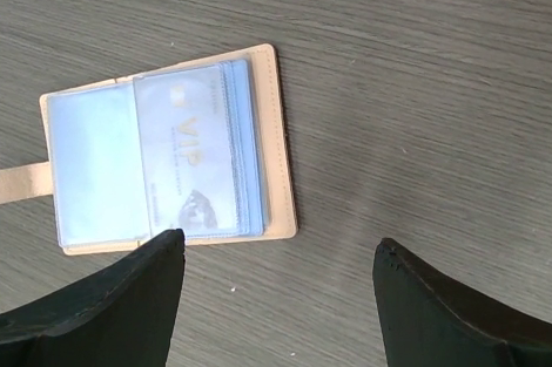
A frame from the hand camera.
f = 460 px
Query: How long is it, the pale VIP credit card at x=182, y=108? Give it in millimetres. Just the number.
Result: 92
